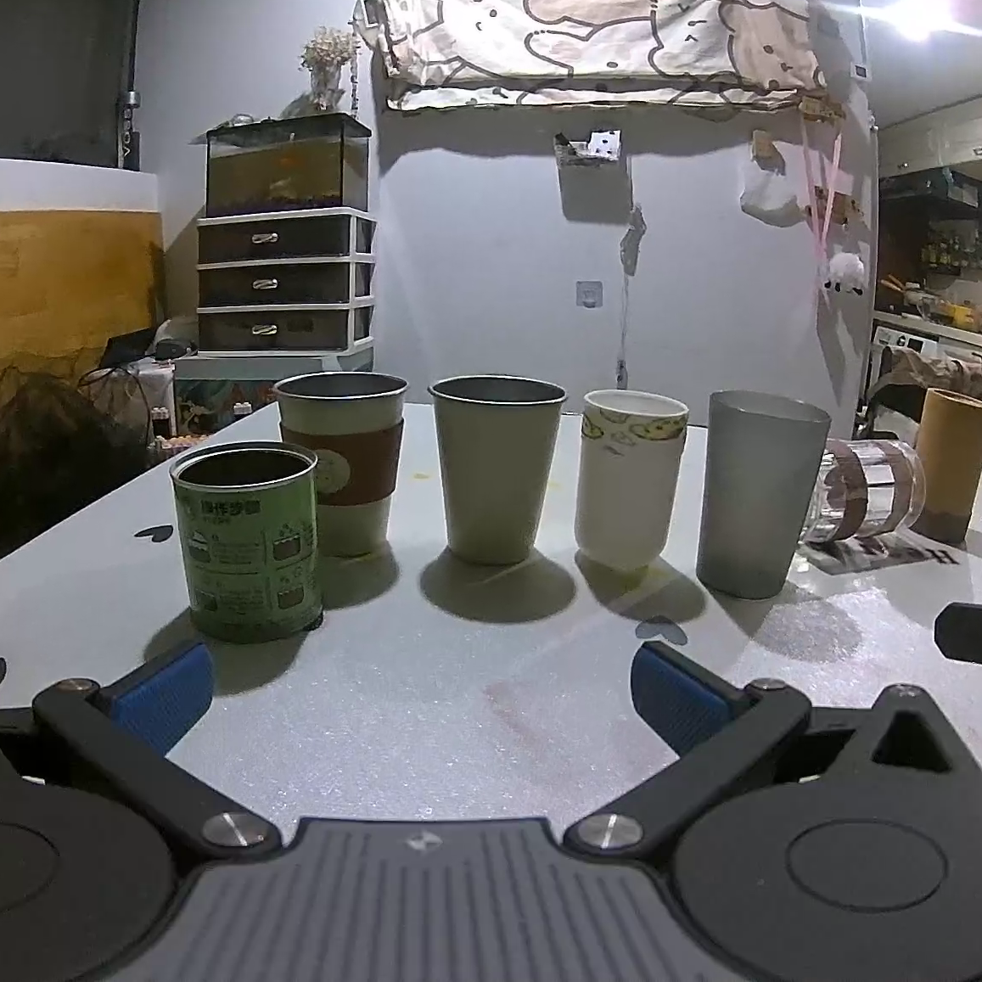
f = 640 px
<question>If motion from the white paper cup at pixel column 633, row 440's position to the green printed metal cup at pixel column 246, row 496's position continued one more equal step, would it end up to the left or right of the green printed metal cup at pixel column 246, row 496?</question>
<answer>Left</answer>
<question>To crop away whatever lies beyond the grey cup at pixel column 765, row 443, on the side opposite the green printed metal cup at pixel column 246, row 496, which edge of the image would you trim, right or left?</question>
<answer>Right</answer>
